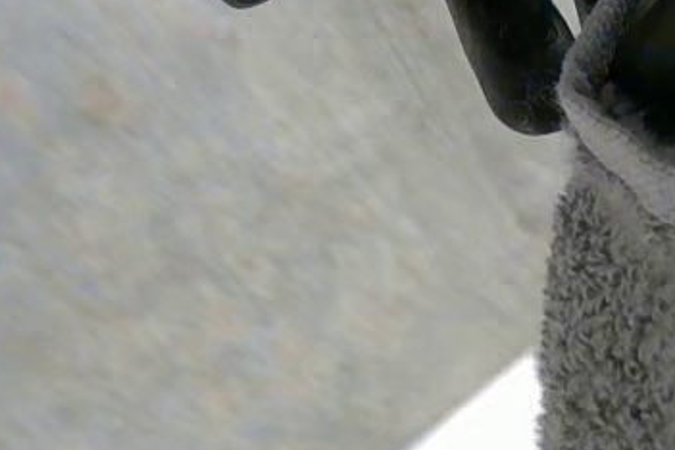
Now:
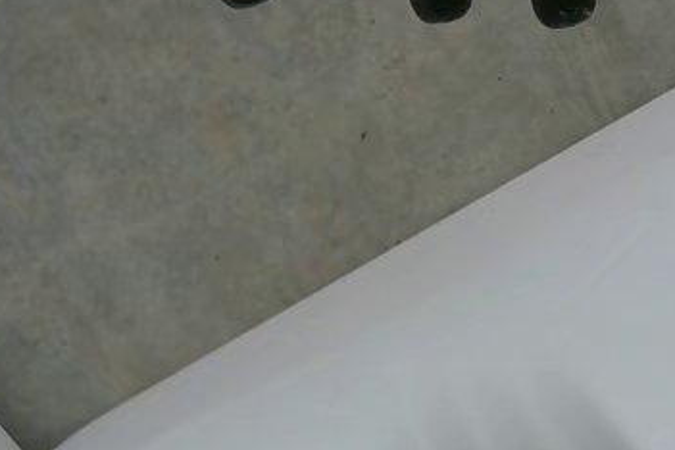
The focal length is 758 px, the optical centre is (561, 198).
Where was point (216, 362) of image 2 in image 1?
out of view
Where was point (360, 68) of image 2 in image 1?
[340, 306]
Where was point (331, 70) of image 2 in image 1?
[314, 312]
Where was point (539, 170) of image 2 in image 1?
[511, 375]
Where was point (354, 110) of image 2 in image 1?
[337, 346]
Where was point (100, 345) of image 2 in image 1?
out of view
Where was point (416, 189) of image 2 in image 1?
[399, 410]
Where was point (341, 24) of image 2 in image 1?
[320, 269]
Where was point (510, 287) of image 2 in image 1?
out of view
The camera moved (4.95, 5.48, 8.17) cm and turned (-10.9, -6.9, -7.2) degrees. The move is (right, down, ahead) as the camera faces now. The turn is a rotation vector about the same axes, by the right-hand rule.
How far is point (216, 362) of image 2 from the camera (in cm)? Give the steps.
Match in image 1: out of view, so can't triangulate
Depth ≈ 60.6 cm
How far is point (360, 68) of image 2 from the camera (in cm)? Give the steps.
Match in image 1: (340, 306)
Lens distortion: small
With the camera's turn undone = (340, 306) rotated by (10.9, 6.9, 7.2) degrees = (435, 138)
Disparity in x = 435 − 360 = 75 px
Pixels from centre = 435 − 561 = -126 px
Depth = (focal length × move right − pixels from centre × move ahead) / disparity = (758 × 4.95 − (-126) × 8.17) / 75 = (3752.1 − (-1029.42)) / 75 = 4781.52 / 75 = 63.8 cm
